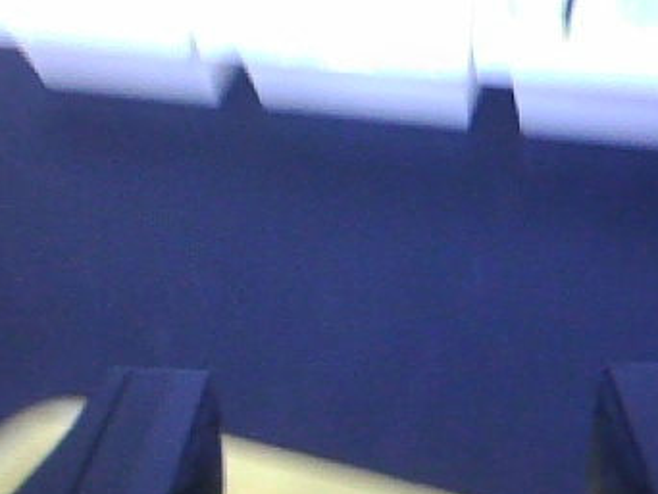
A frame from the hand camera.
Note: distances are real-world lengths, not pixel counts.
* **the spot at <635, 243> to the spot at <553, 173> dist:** 62 mm
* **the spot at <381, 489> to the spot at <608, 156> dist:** 222 mm
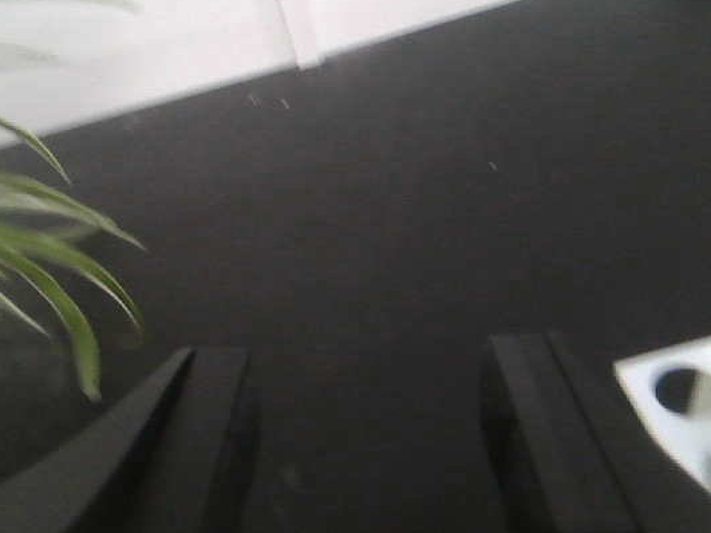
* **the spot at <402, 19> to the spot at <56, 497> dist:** 730 mm
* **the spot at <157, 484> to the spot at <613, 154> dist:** 503 mm
